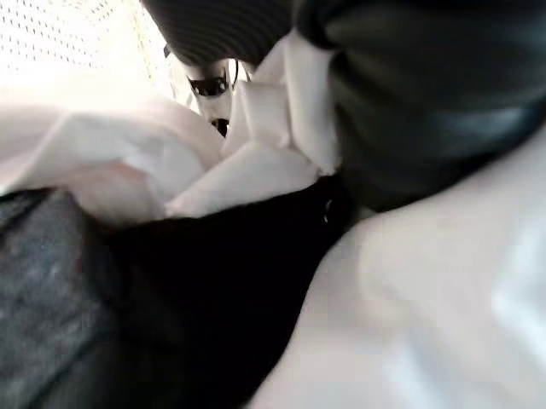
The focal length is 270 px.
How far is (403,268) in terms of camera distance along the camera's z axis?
6.6 cm

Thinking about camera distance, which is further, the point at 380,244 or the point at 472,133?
the point at 380,244

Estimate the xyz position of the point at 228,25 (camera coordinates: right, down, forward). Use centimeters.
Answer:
(-1.5, -5.7, 8.0)

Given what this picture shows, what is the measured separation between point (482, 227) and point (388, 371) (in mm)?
37

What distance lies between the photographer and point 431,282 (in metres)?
0.06

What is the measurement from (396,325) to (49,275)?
11.6cm

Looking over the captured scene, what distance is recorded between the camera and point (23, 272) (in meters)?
0.09

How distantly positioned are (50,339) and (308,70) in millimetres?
118

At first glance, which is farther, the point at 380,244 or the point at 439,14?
the point at 380,244

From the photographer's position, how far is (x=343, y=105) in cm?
7.9

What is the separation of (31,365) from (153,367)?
3.4 centimetres

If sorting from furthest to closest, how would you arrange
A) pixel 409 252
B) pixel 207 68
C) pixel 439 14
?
1. pixel 207 68
2. pixel 409 252
3. pixel 439 14

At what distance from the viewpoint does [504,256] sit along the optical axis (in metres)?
0.06

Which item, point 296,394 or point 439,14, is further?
point 296,394

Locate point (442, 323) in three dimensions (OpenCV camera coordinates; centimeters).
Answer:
(3.5, 2.2, 5.8)

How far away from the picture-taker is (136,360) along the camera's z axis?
89 millimetres

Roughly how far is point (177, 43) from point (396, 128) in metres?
0.07

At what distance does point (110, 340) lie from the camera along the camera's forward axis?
3.68 inches

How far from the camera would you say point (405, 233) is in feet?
0.23

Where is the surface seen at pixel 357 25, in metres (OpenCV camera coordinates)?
(0.015, -0.038, 0.053)

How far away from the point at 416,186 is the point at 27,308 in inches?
5.09

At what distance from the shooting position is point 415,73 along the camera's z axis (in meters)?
0.06

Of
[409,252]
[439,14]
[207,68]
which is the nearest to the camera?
[439,14]
